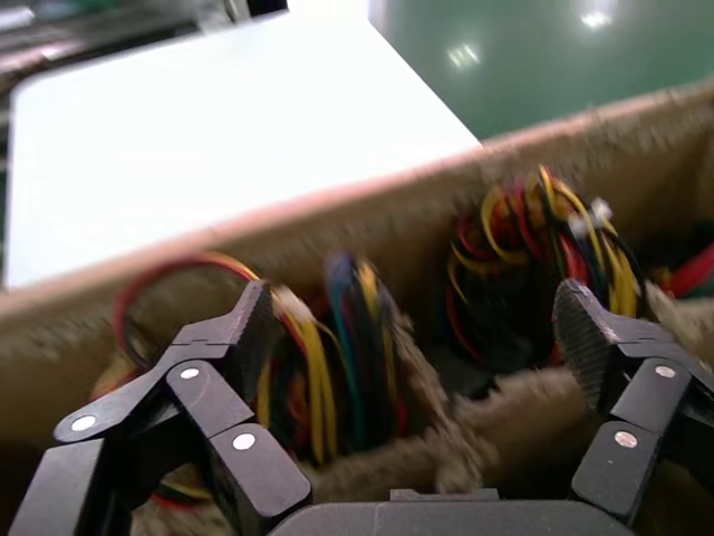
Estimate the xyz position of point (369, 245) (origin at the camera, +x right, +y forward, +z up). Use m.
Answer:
(0.006, 0.205, 0.010)

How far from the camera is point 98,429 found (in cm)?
8.9

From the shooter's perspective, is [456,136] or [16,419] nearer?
[16,419]

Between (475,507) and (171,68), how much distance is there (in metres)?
0.831

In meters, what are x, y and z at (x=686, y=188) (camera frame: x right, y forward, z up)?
(0.167, 0.238, 0.041)

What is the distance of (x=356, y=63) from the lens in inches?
28.70

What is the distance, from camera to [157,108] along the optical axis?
0.698m

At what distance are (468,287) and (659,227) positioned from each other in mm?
126

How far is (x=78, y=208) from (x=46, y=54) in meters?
1.073

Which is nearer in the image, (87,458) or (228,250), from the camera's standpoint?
(87,458)

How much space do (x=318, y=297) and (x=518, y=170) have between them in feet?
0.338

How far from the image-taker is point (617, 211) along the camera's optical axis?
0.799 feet

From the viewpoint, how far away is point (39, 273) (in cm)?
53.2

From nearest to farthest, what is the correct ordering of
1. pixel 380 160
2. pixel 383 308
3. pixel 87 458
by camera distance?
1. pixel 87 458
2. pixel 383 308
3. pixel 380 160

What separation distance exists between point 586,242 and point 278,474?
12.9 cm

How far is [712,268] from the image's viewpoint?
18.3 centimetres

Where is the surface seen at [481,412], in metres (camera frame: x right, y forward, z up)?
(0.041, 0.157, -0.047)

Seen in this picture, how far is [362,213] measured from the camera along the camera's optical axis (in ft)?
0.654

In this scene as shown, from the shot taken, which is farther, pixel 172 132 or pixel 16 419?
pixel 172 132

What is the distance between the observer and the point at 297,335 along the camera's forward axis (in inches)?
6.42

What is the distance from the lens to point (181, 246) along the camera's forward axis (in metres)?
0.195

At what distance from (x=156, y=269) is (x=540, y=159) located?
166mm

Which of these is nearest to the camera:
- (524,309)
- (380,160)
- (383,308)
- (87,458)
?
(87,458)
